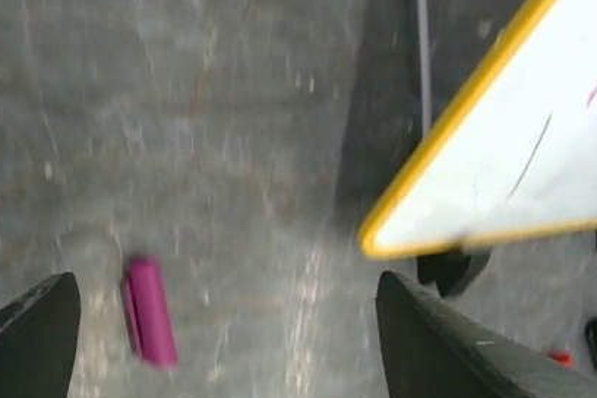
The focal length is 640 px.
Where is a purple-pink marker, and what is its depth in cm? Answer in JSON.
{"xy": [145, 287], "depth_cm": 24.0}
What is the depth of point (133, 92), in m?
0.24
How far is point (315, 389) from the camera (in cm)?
28.9
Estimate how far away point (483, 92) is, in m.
0.20
